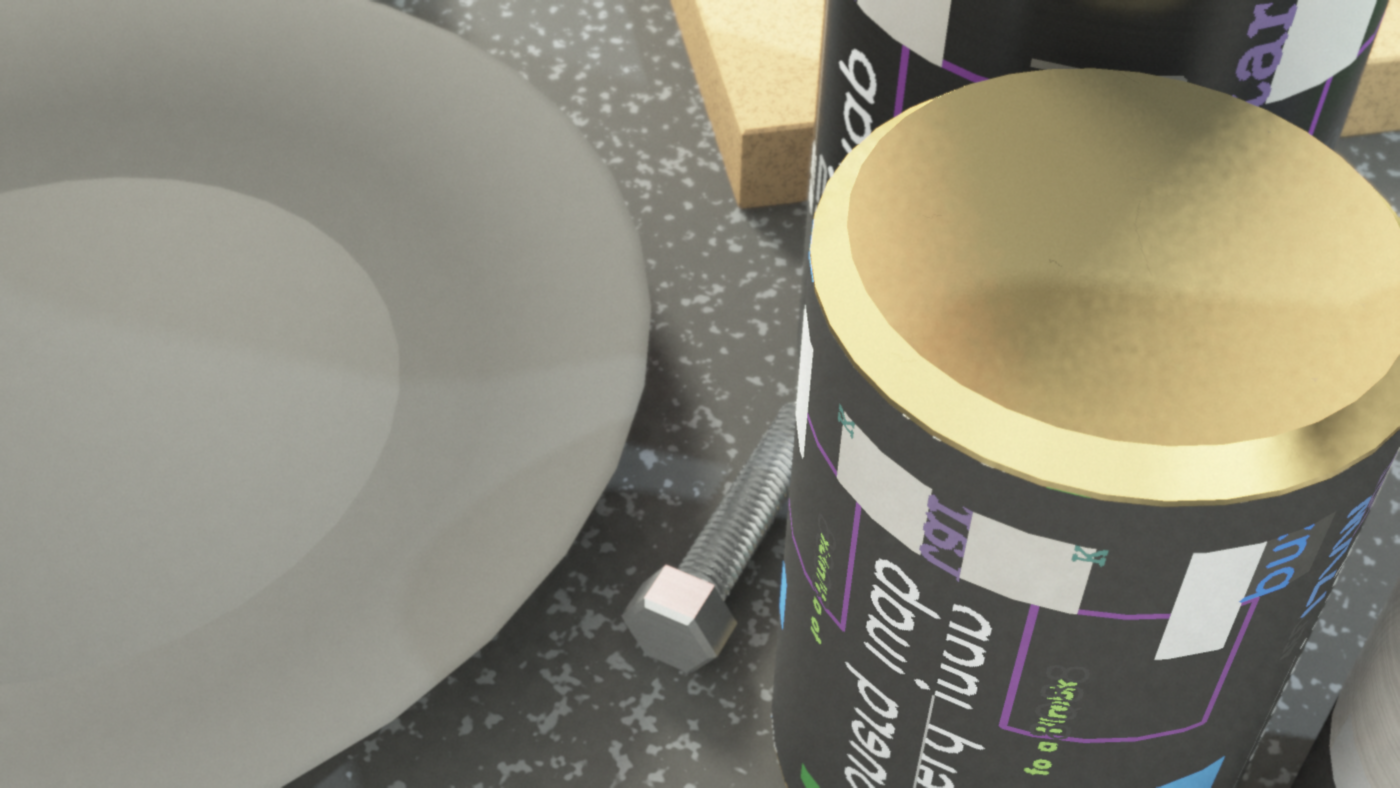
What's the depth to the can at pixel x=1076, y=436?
Around 17.9 cm.
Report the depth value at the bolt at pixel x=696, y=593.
Around 28.0 cm.
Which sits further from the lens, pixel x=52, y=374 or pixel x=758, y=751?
Pixel x=52, y=374.
